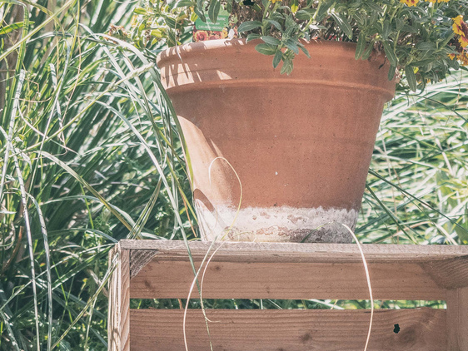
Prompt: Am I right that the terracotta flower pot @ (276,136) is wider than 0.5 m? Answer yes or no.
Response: No.

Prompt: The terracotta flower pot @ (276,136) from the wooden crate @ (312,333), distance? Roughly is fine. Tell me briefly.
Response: My estimate is 0.4 m.

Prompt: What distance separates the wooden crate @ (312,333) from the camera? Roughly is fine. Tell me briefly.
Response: Approximately 1.6 m.

